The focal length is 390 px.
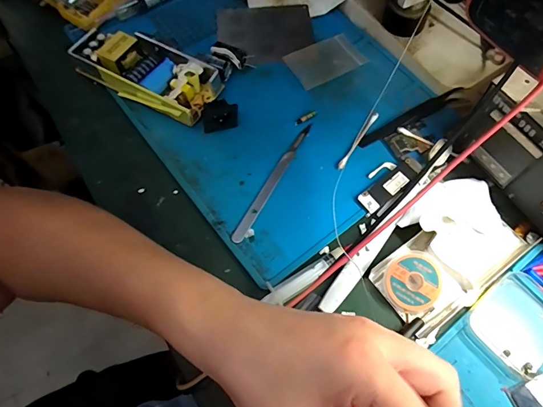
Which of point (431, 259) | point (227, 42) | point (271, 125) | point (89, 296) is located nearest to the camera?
point (89, 296)

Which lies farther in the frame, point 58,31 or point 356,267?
point 58,31

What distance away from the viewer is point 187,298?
225mm

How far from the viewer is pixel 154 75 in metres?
0.357

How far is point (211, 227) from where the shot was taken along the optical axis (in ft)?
1.056

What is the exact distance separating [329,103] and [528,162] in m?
0.177

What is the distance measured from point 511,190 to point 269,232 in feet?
0.666

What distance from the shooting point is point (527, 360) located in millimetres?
266

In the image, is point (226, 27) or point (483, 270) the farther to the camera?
point (226, 27)

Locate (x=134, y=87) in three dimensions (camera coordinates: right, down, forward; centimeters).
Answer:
(-12.1, -10.3, 35.7)

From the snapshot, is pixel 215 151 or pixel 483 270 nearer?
pixel 483 270

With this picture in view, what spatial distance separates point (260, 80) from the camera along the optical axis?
380 millimetres

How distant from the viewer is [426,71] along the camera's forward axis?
0.364 meters

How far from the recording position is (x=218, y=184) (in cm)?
33.3

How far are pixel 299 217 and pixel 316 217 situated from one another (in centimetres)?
1.4

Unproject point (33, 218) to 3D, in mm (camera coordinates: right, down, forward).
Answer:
(-158, 10, 273)

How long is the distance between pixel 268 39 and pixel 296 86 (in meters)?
0.063

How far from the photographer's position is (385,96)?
365mm

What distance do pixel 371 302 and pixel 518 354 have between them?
11.0 cm

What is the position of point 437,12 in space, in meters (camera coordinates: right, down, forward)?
(0.171, -0.197, 0.388)

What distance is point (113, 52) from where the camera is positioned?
0.364m

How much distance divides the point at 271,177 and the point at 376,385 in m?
0.200

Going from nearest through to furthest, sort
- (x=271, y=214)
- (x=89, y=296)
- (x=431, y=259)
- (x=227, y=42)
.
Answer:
(x=89, y=296), (x=431, y=259), (x=271, y=214), (x=227, y=42)
